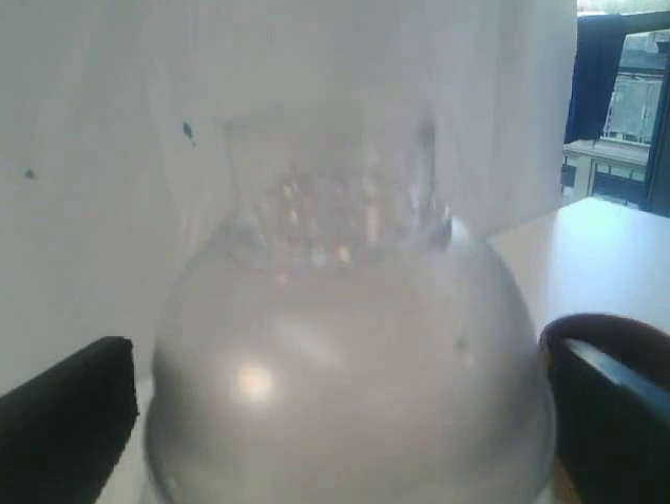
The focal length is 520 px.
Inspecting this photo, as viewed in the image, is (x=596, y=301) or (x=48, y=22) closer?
(x=48, y=22)

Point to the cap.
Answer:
[345,348]

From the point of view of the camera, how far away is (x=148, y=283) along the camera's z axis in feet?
1.209

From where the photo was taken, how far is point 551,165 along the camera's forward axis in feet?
1.954

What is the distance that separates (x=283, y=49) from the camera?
14.34 inches

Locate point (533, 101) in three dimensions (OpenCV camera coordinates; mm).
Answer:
(207, -156, 540)

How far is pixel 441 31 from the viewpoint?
44.0cm

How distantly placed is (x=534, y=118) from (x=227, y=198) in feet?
1.154

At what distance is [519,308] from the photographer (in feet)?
1.369

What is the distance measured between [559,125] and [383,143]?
0.827ft

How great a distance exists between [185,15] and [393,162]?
21.1 centimetres

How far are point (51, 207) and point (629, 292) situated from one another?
1.507 feet

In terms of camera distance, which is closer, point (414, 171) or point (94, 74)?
point (94, 74)

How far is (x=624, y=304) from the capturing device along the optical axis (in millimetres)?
446

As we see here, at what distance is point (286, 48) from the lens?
1.198 feet

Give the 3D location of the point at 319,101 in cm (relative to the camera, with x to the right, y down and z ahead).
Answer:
(-1.2, -11.6, 39.6)

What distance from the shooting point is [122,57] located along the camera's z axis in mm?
306
